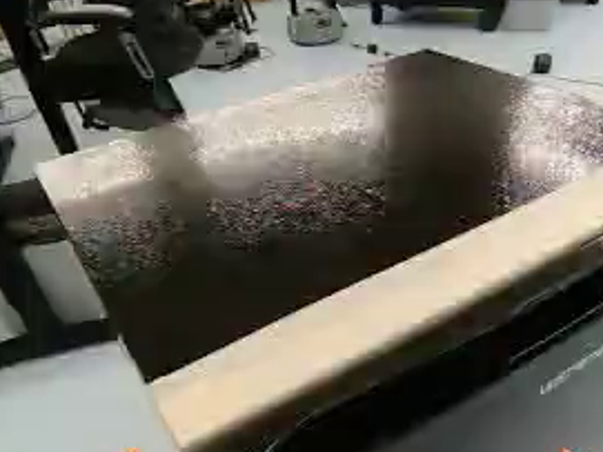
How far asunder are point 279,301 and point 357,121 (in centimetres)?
25.5

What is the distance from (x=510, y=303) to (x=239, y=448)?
0.577 ft

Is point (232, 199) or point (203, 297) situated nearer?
point (203, 297)

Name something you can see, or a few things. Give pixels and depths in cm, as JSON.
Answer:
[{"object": "light strip", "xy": [443, 290], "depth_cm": 29.9}]

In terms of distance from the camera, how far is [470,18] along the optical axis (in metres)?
4.244

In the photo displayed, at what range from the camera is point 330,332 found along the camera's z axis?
0.921 feet

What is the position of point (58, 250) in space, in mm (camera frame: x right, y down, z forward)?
(-614, 72, 1439)

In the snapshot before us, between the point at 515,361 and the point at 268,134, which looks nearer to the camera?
the point at 515,361

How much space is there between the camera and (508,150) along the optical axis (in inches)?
17.30

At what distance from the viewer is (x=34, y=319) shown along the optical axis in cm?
144.2

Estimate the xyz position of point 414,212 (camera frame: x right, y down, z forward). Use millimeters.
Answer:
(79, -8, 376)

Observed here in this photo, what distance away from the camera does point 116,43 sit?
5.729ft

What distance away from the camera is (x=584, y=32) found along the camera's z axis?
3677mm

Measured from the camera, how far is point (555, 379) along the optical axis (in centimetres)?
30.5

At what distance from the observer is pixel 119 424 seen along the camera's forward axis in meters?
1.265

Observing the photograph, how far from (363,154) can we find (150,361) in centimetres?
25.6

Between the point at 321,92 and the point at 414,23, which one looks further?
the point at 414,23

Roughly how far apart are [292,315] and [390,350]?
2.37 inches
